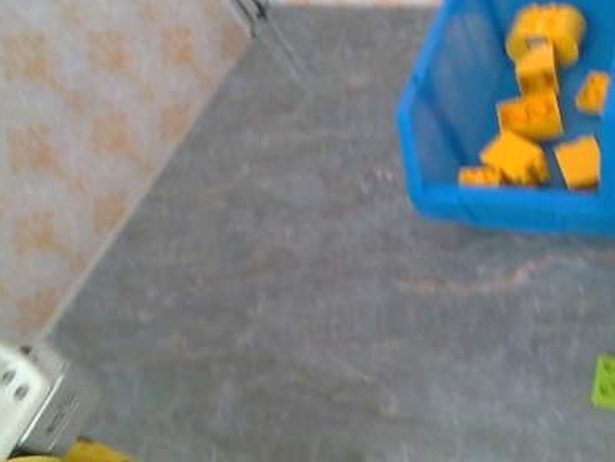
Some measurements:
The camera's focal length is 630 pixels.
Prompt: which one closer to camera, point (149, 5) or point (265, 242)? Reply in plain English.
Response: It's point (265, 242).

Prompt: need distance point (561, 451) to point (149, 5)
Reply in plain English.
Response: My estimate is 0.673 m.

Prompt: What's the distance from my viewpoint to point (75, 31)? Reply in plain English.
Response: About 0.724 m from the camera.

Prompt: How far is point (141, 413) from where the picture was taken? Reply in plain English.
Response: Roughly 0.561 m from the viewpoint.

Prompt: Which of point (561, 451) and point (106, 426) is at the front, depth-wise? Reply in plain English.
Response: The nearer one is point (561, 451).

